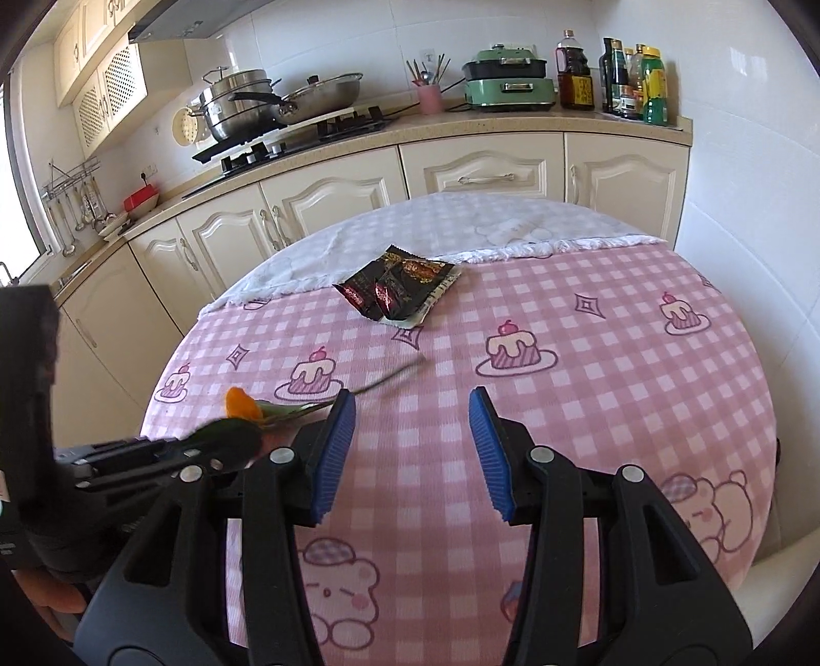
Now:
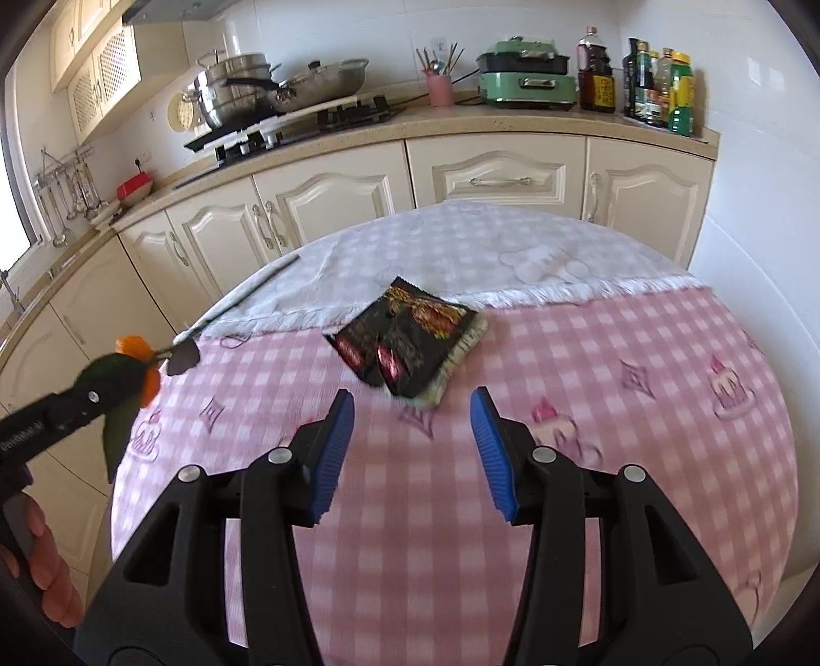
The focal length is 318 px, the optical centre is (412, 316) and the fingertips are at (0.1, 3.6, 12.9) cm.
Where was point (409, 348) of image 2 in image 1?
[400, 288]
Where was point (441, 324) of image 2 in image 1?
[425, 273]
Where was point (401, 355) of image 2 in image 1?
[393, 292]
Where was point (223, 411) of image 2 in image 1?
[247, 353]
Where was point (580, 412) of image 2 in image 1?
[538, 327]
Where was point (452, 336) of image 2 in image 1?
[434, 281]
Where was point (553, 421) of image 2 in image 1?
[515, 333]
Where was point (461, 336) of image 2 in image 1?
[441, 281]
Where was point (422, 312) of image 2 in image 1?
[410, 265]
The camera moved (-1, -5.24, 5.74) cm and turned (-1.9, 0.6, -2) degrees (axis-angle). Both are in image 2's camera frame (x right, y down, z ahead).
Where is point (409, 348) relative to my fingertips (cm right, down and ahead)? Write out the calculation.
Match in image 1: (400, 288)
Lens distortion: small
Corrected for the turn = (400, 288) rotated by (1.9, -0.6, 2) degrees = (398, 277)
Shift in y = 277 - 348 = -71 px
Pixels from centre = 277 - 316 = -39 px
Depth = (focal length · move down - pixels from centre · move ahead) / shift = (318 · (-5.24) - (-39) · 5.74) / (-71) = (-1666.32 - (-223.86)) / (-71) = -1442.46 / (-71) = 20.3 cm
Right of the camera = (x - centre x) · depth / focal length = (409 - 412) · 20.3 / 318 = -0.2 cm
Down from the camera = (y - centre y) · depth / focal length = (348 - 316) · 20.3 / 318 = 2.0 cm
From the fingertips = (right, down, depth) - fingertips = (-0.2, 2.0, 20.3) - (0.1, 3.6, 12.9) = (-0.3, -1.6, 7.4) cm
Between the fingers? no
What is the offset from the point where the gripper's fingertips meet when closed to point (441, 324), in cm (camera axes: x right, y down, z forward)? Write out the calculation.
Match in image 1: (425, 273)
Lens distortion: small
Corrected for the turn = (425, 273) rotated by (1.9, -0.6, 2) degrees = (423, 263)
Shift in y = 263 - 324 = -61 px
Pixels from centre = 263 - 316 = -53 px
Depth = (focal length · move down - pixels from centre · move ahead) / shift = (318 · (-5.24) - (-53) · 5.74) / (-61) = (-1666.32 - (-304.22)) / (-61) = -1362.1 / (-61) = 22.3 cm
Right of the camera = (x - centre x) · depth / focal length = (441 - 412) · 22.3 / 318 = 2.0 cm
Down from the camera = (y - centre y) · depth / focal length = (324 - 316) · 22.3 / 318 = 0.6 cm
From the fingertips = (right, down, depth) - fingertips = (2.0, 0.6, 22.3) - (0.1, 3.6, 12.9) = (1.9, -3.0, 9.4) cm
Between the fingers? no
